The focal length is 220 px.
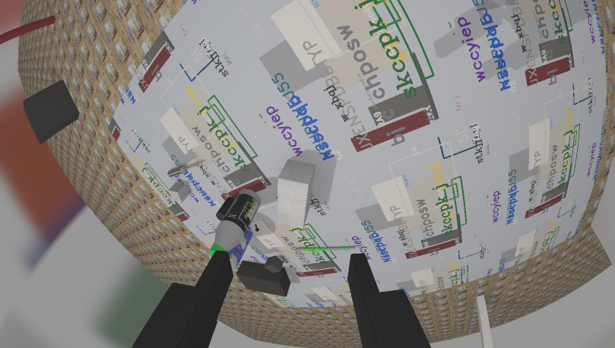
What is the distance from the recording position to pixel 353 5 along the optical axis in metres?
0.23

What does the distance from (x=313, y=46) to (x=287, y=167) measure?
19.3 centimetres

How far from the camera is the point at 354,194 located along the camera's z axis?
39.8 cm

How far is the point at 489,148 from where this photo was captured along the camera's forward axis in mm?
284

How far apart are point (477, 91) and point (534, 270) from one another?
2676 millimetres

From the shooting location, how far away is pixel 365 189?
38.7cm

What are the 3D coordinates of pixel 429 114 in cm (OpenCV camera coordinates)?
(18.0, -8.8, 28.6)

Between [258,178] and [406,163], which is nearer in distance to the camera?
[406,163]

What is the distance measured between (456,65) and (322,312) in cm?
287.3

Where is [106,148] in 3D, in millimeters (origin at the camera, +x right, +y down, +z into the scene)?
(-1991, -257, 1570)

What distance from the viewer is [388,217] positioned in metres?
0.41

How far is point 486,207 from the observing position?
0.35 m

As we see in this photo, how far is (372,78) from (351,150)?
0.12m

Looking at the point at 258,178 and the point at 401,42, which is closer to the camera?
the point at 401,42

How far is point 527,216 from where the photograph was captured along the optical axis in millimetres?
330

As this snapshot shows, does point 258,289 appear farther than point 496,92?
Yes

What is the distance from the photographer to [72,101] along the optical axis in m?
1.31
